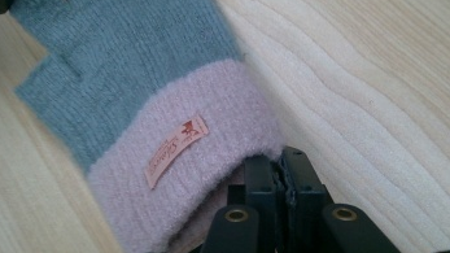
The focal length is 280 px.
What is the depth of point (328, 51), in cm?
15.8
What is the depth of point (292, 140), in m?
0.147
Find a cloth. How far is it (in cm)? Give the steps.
Location: (140, 69)
Endpoints: (68, 145), (229, 34)
Size in pixels = sqrt((229 - 68)**2 + (145 - 34)**2) = 196 px
Physical size ~ 10.5 cm
Depth = focal length * physical size / size in pixels = 280 * 10.5 / 196 = 15.0 cm
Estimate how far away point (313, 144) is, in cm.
14.6
